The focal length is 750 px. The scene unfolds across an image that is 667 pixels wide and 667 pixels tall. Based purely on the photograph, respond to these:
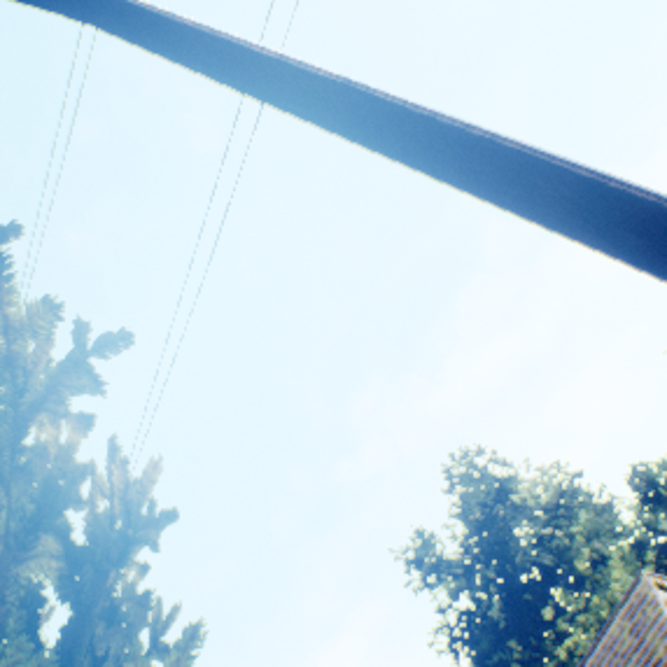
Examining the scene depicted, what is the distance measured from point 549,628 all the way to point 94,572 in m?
85.8

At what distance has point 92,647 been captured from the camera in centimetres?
259

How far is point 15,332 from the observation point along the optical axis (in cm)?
261

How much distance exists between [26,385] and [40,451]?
370mm

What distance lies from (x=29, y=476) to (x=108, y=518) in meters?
0.55

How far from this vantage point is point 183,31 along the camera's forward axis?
3299 millimetres

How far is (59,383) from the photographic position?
2.67 meters

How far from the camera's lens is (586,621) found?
67.7 m

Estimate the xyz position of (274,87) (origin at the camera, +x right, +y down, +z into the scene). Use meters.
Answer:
(-0.25, -0.98, 2.94)

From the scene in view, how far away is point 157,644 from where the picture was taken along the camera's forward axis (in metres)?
3.16

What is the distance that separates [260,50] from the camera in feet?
10.00

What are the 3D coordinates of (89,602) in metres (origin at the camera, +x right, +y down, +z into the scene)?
(-0.89, 0.98, 2.62)

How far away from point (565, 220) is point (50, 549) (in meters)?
2.01

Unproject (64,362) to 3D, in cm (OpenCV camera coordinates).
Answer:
(-103, 11, 271)

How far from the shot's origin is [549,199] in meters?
2.26

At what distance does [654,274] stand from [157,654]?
96.6 inches

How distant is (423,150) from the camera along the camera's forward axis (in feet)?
8.28

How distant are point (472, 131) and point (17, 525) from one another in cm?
201
